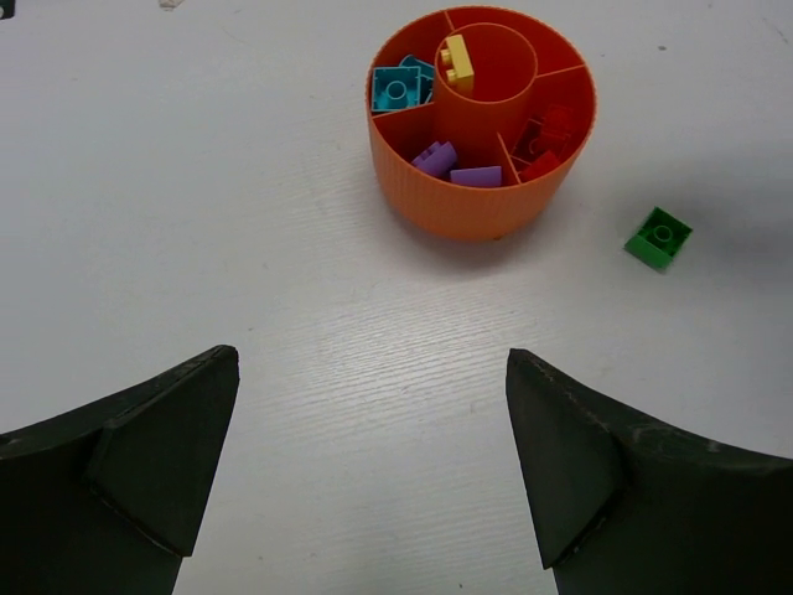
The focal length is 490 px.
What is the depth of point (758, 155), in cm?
40.3
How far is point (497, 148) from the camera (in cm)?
30.9
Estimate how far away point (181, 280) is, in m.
0.380
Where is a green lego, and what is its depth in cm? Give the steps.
Pixel: (662, 234)
Edges: (643, 260), (672, 217)
Span in pixels = √((672 - 643)² + (260 - 217)²) = 52 px
Real span ≈ 3.9 cm
Depth = focal length · real span / span in pixels = 490 · 3.9 / 52 = 36.8 cm
